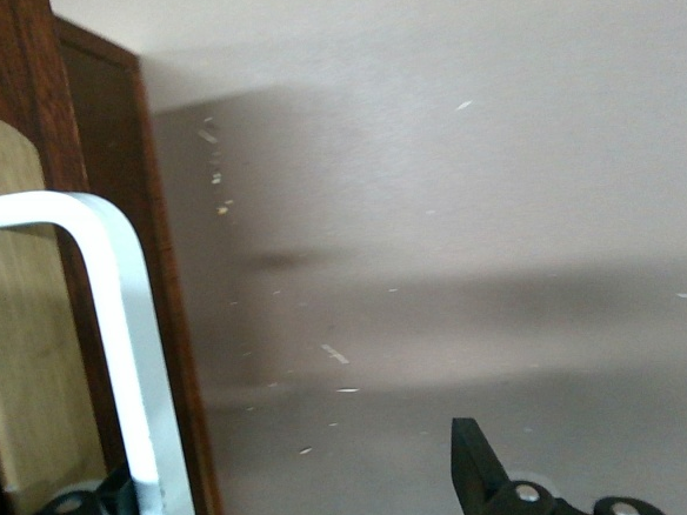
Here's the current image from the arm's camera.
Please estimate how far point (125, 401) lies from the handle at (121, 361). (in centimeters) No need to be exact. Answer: 1 centimeter
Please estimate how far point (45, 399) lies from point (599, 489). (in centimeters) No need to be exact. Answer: 27 centimeters
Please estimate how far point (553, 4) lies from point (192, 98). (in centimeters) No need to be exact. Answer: 19 centimeters
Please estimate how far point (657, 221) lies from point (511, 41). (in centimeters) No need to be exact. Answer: 11 centimeters
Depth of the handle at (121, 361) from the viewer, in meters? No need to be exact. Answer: 0.11 meters
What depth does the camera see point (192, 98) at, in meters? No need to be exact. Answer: 0.26 meters
